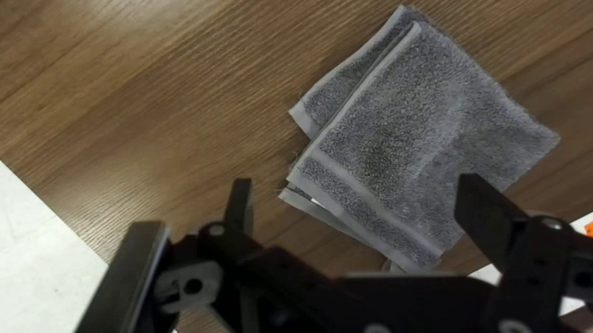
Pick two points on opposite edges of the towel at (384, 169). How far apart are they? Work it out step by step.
Physical size ≈ 18.0 cm
Opposite edges: (333, 227), (478, 65)
Apparent size = √((478 − 333)² + (227 − 65)²) = 217 px
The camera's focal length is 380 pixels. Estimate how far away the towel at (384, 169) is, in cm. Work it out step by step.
Depth = focal length × physical size ÷ apparent size = 380 × 18.0 ÷ 217 = 31.5 cm
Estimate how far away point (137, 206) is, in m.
0.359
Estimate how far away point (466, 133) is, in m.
0.299
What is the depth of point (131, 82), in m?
0.315
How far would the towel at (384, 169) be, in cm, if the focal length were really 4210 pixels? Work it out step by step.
Depth = focal length × physical size ÷ apparent size = 4210 × 18.0 ÷ 217 = 349.2 cm
